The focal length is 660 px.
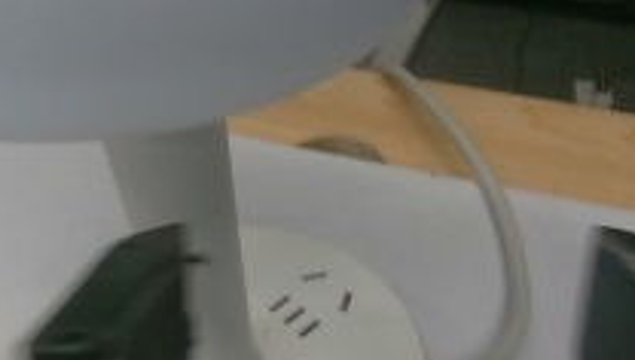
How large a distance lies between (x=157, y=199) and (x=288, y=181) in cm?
15.9

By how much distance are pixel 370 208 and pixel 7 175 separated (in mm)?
157

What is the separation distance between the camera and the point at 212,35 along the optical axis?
0.237ft

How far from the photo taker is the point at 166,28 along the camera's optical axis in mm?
70

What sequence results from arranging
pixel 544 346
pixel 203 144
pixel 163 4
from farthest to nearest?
pixel 544 346 → pixel 203 144 → pixel 163 4

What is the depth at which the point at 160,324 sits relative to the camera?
0.078m

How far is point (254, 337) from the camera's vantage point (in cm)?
18.7

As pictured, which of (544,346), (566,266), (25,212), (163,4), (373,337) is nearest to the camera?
(163,4)

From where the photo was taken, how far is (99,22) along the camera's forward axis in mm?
68

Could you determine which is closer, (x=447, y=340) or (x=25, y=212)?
(x=447, y=340)

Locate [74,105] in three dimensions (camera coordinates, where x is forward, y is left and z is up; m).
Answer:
(0.072, 0.026, 0.008)

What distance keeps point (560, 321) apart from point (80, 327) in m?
0.195

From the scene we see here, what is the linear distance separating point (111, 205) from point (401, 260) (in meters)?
0.120

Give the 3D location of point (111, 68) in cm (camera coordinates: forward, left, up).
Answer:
(7.0, 2.2, 1.1)

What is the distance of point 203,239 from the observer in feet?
0.430

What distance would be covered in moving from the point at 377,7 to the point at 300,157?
21.0 centimetres

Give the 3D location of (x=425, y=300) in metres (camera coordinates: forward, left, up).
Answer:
(0.235, -0.039, -0.043)

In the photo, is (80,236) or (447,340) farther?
(80,236)

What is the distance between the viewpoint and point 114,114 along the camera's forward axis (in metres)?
0.073

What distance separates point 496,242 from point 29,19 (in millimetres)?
216

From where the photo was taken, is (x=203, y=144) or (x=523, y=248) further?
(x=523, y=248)

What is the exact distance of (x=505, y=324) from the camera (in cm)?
21.7

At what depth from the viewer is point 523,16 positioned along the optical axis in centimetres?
170.5
